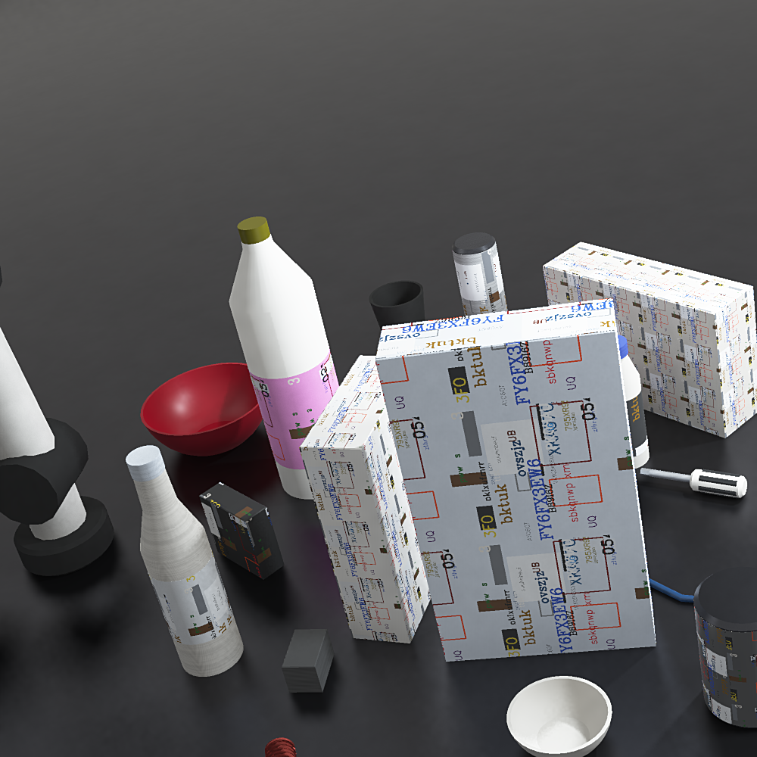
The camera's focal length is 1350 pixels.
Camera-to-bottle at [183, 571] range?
around 119 centimetres

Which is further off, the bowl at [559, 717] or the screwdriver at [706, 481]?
the screwdriver

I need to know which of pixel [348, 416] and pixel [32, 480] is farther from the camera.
pixel [32, 480]

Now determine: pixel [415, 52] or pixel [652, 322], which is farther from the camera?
pixel [415, 52]

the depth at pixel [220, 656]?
around 125 centimetres

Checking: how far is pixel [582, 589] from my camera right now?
around 114 centimetres

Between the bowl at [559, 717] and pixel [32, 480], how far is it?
around 59 centimetres

